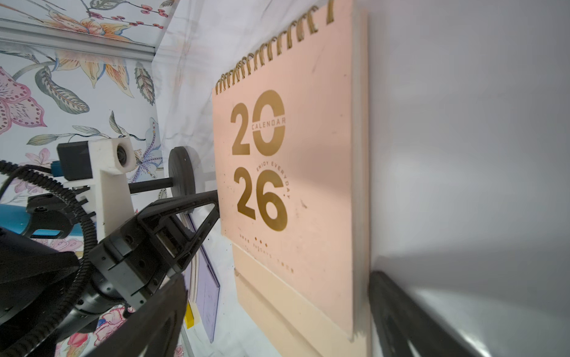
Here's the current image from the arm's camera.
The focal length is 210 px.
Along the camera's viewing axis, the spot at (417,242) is 8.4 cm out.
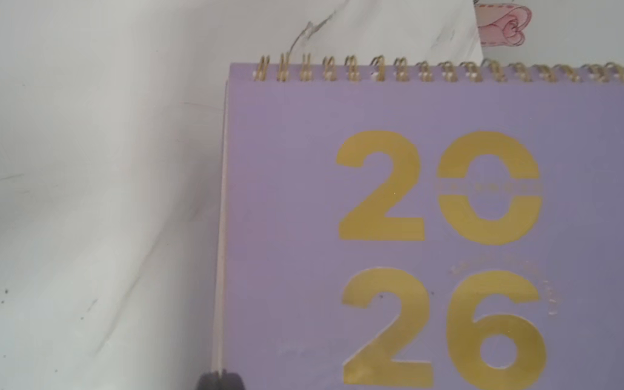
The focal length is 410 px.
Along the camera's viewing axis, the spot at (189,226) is 16.9 cm out.
